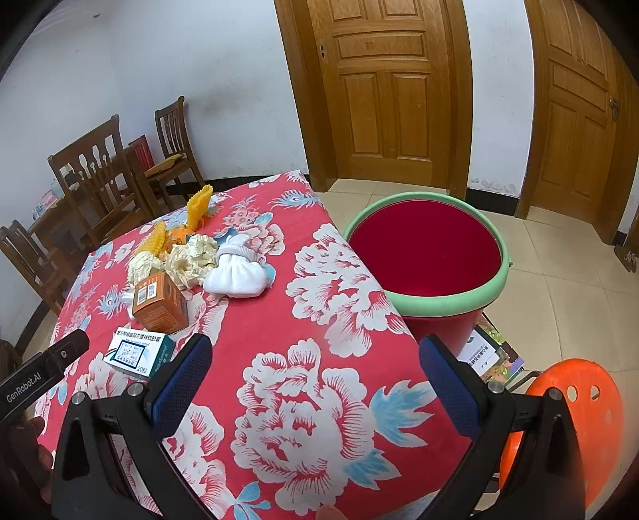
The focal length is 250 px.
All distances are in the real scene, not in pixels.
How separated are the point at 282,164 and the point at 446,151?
109.6cm

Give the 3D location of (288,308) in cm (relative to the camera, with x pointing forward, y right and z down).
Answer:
(23.4, -2.7, 4.1)

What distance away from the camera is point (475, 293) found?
0.217 metres

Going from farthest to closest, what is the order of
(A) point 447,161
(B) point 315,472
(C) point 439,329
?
(A) point 447,161
(C) point 439,329
(B) point 315,472

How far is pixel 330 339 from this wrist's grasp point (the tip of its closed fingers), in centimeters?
7.9

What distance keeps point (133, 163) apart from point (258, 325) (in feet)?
4.762

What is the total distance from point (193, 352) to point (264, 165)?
69.20 inches

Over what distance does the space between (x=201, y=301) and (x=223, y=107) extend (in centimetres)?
170.6

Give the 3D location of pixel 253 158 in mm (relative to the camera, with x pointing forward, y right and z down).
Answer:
(1629, -459, -776)

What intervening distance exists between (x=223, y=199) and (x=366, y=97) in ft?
4.187

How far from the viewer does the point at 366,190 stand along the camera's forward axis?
1.531m

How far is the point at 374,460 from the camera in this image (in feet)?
0.400

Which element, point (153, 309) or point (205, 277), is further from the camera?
point (205, 277)

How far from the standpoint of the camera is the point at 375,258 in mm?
442

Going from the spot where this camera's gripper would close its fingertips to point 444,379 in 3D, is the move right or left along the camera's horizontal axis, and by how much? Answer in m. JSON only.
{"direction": "right", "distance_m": 0.049}

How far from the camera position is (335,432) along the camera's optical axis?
0.468 ft

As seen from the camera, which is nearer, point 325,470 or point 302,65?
point 325,470

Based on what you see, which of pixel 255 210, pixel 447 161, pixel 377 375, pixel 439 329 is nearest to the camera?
pixel 377 375

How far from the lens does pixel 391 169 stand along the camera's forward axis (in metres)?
1.505

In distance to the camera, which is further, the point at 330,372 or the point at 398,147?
the point at 398,147

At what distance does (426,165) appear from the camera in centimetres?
138.0

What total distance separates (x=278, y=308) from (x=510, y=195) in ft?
4.899

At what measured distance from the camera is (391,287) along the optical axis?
1.643 ft

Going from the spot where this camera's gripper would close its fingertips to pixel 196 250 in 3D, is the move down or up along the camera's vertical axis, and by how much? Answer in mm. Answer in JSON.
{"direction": "up", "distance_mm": 54}

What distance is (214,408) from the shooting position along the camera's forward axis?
0.165m

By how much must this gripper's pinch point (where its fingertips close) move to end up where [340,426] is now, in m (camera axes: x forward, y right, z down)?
(0.017, 0.016, 0.076)

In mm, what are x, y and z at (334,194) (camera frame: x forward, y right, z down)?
(1559, 117, -460)
